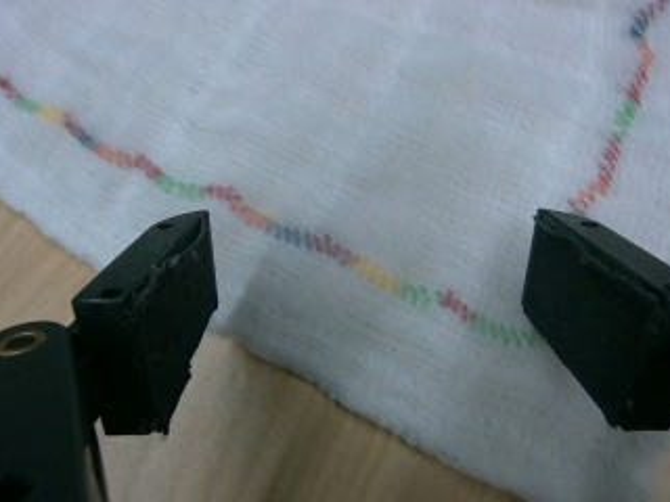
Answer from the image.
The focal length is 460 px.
the spot at pixel 486,245 or the spot at pixel 248,95 farther away ... The spot at pixel 248,95
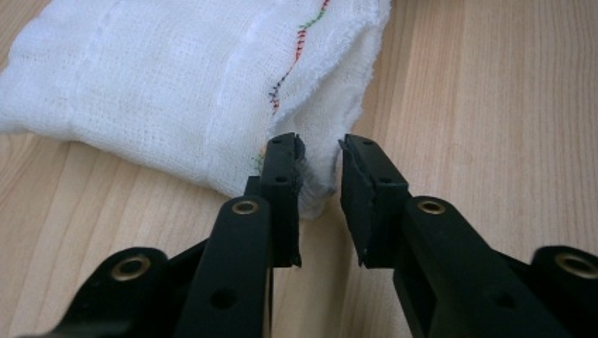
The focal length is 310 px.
the folded white cloth @ 175,85 or the spot at pixel 557,20 farther away ... The spot at pixel 557,20
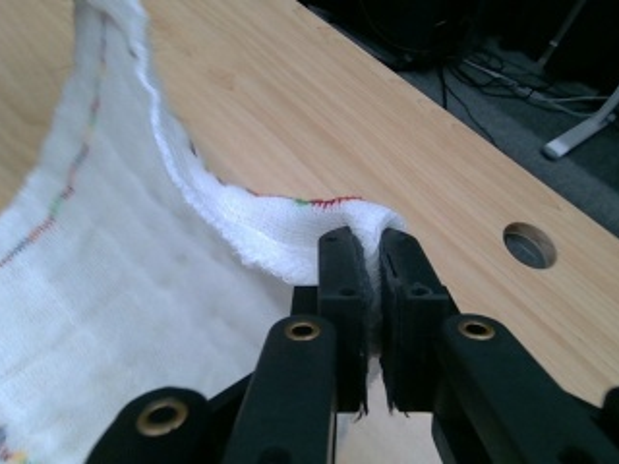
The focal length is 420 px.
the spot at pixel 324,165 or the cloth @ 117,254 farther away ... The spot at pixel 324,165
